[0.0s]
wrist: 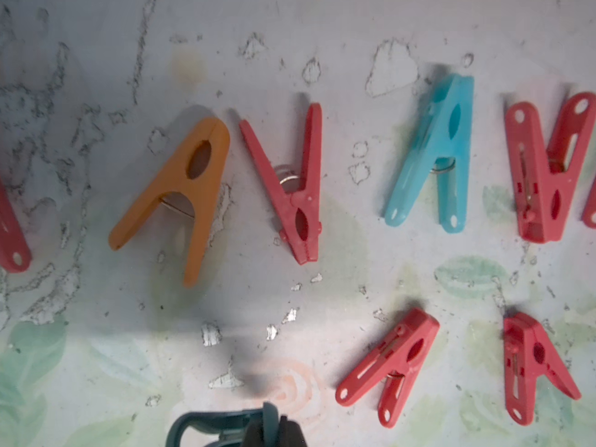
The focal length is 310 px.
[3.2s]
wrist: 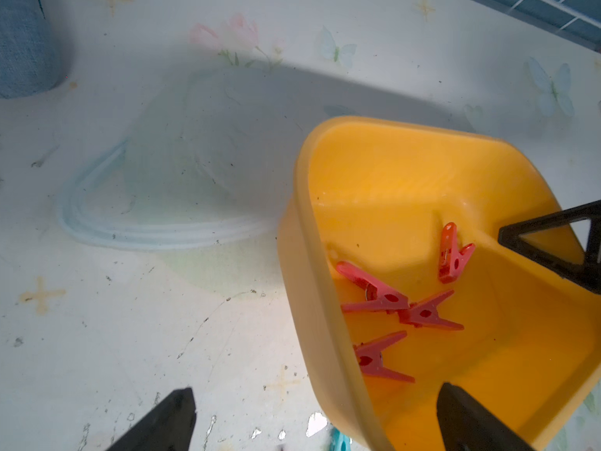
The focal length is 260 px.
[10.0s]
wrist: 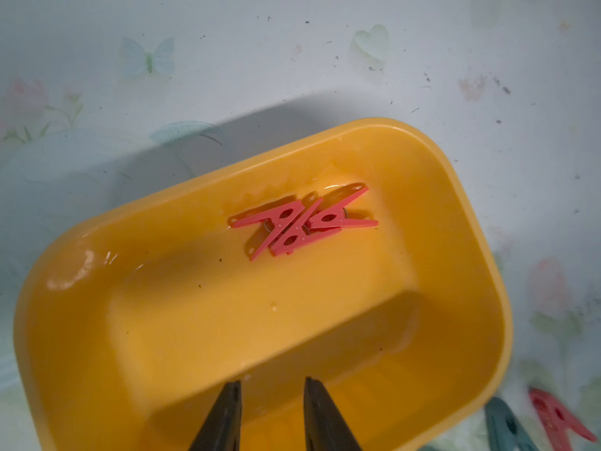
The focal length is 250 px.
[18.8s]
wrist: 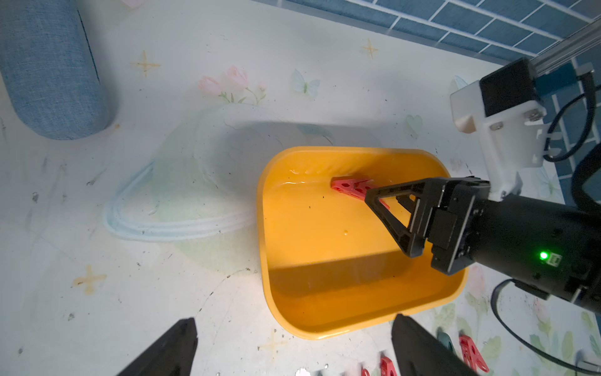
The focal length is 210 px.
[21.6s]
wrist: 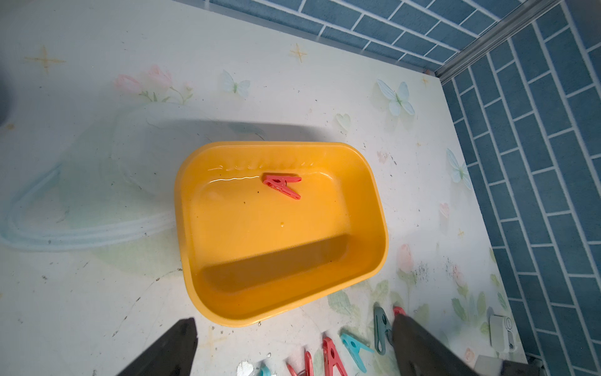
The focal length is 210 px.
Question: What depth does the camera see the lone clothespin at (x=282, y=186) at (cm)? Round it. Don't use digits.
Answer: twenty-nine centimetres

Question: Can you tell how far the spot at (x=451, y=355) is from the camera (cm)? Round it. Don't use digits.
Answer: seven centimetres

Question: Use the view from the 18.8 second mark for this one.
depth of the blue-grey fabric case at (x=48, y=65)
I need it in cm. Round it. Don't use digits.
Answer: eighteen centimetres

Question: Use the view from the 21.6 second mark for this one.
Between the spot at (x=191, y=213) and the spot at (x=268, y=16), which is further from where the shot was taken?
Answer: the spot at (x=268, y=16)

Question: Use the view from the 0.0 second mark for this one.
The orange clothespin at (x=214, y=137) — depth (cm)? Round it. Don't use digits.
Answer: eleven centimetres

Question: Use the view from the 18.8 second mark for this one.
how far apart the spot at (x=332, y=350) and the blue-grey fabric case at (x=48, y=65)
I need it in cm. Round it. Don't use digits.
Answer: thirty-eight centimetres

